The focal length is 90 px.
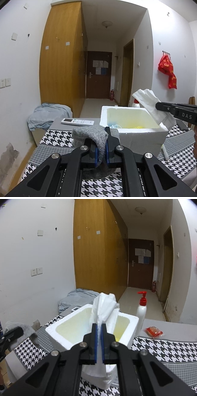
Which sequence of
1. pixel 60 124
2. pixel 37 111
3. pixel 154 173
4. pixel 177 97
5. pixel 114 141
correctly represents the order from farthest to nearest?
pixel 177 97
pixel 37 111
pixel 60 124
pixel 114 141
pixel 154 173

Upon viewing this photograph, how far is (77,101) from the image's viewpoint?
6.497ft

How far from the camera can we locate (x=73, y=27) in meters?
1.156

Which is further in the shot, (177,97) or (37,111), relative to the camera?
(177,97)

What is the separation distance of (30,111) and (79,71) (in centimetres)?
132.4

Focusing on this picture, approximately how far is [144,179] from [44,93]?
5.464ft

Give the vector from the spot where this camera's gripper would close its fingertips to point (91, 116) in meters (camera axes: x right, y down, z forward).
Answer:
(-0.172, 0.422, 2.212)

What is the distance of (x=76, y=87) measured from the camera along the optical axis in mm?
1809

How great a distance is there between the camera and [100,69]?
382.9 cm

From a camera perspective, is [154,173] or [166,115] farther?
[166,115]

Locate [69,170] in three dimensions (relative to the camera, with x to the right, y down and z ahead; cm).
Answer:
(-1.9, 4.6, 4.4)

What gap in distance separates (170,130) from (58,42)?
5.696 ft

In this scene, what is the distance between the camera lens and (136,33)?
1696 millimetres

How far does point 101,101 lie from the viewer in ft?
12.154

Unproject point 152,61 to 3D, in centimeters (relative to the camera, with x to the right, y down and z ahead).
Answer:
(89.0, -62.9, 128.2)

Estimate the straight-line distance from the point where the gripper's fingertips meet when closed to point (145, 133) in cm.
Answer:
11.4

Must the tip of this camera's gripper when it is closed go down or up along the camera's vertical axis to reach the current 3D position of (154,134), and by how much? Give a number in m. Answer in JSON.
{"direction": "down", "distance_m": 0.036}

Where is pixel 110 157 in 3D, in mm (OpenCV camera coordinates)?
(9, 47, 63)

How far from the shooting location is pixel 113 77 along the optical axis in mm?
3937

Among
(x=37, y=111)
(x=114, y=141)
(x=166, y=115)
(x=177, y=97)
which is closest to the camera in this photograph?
(x=114, y=141)

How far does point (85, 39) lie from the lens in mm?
2696

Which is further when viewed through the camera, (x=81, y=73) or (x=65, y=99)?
(x=81, y=73)

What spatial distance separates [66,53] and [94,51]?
106.93 inches

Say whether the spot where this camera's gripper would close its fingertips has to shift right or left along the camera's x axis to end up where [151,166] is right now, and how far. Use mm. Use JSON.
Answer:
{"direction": "right", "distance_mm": 33}

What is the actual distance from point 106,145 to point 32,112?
1.465m

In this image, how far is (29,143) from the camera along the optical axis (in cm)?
94.1

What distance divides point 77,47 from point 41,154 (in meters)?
1.735
